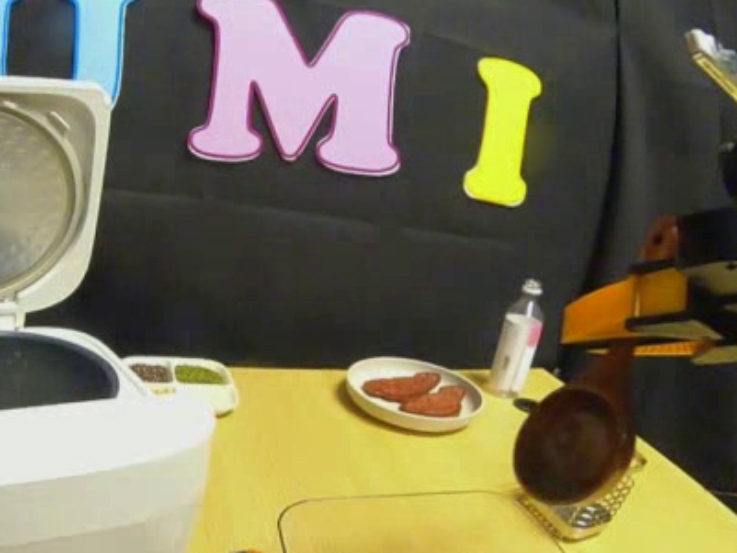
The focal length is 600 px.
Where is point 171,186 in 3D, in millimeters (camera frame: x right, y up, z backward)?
(-283, 153, -823)

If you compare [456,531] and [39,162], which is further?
[456,531]

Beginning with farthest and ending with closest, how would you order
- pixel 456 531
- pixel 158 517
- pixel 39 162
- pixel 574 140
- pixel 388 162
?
pixel 574 140 → pixel 388 162 → pixel 456 531 → pixel 39 162 → pixel 158 517

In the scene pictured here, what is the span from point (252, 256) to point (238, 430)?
1.100ft

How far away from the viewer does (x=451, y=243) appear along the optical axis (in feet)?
3.391

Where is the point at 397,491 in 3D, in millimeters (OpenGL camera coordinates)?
(49, -252, -600)

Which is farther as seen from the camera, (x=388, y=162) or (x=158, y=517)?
(x=388, y=162)

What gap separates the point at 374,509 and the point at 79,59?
0.760m

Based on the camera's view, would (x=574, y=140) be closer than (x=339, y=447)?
No

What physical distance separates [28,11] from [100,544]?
2.636 feet

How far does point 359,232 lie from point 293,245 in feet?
0.376

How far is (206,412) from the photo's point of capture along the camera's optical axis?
1.099ft

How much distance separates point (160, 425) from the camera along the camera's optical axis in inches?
12.18

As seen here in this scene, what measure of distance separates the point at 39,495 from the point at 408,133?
853 millimetres

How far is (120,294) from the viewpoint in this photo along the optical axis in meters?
0.823

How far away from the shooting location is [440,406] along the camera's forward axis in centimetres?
81.2

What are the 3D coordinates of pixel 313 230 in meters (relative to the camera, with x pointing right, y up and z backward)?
(-0.085, 0.080, -0.923)

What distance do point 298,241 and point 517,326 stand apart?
1.236ft

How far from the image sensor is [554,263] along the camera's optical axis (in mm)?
1151

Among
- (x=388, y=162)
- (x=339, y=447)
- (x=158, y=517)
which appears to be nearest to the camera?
(x=158, y=517)

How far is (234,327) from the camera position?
2.954 feet

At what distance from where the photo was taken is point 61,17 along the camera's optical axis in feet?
2.280

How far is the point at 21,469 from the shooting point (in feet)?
0.784
